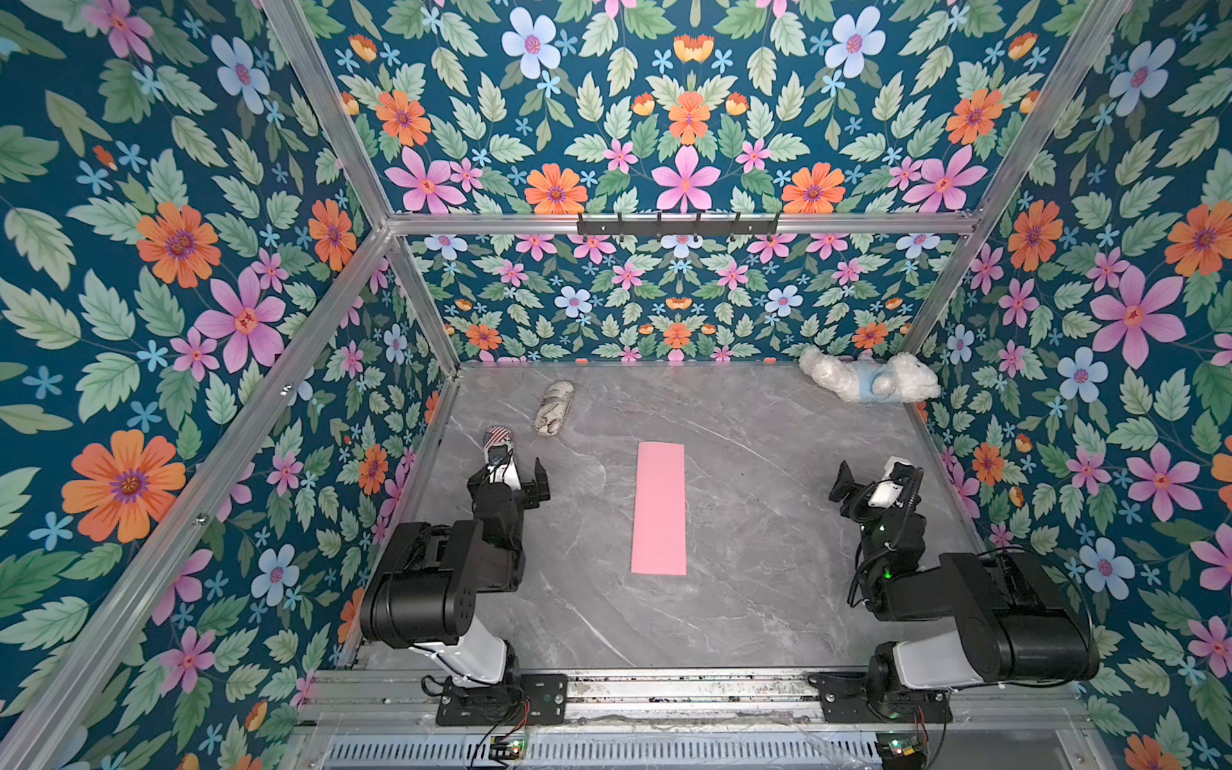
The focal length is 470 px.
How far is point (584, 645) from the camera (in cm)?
81.2
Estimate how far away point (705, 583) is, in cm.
87.6
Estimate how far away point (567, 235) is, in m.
0.99
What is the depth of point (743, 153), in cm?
85.7
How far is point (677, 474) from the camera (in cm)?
102.2
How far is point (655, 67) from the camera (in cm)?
75.2
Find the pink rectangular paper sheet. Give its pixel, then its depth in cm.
(659, 542), 92.1 cm
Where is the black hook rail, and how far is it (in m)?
(698, 228), 0.936 m
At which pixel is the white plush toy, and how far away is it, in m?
(899, 377), 1.073 m
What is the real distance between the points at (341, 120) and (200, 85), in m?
0.23
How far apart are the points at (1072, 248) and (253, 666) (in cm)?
139.8
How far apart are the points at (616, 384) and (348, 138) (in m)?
0.71
